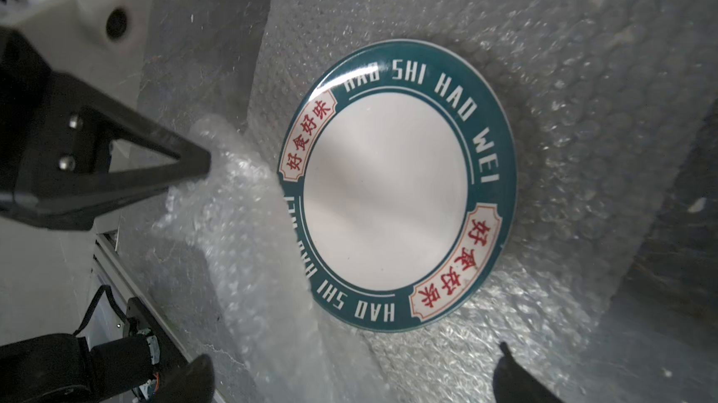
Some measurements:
If an object at the centre and the bubble wrap located at x=602, y=43 were listed from left to right, would the bubble wrap located at x=602, y=43 be listed before or after the centre object?

after

In a per-half count of items, which half's total, left or right, does the bubble wrap located at x=602, y=43 not add to?

left

